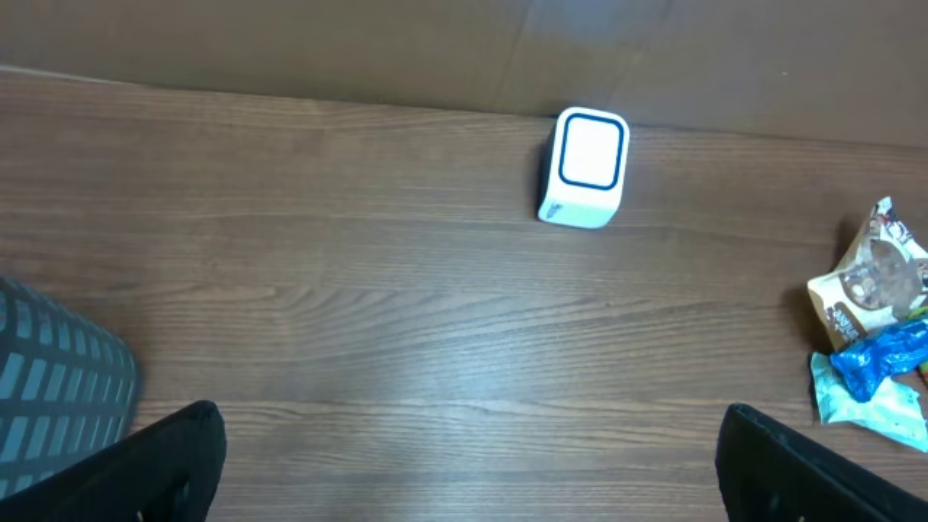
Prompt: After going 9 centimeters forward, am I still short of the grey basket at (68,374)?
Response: yep

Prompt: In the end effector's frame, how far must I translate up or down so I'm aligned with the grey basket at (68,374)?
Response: down 14.7 centimeters

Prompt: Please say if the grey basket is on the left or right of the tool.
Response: left

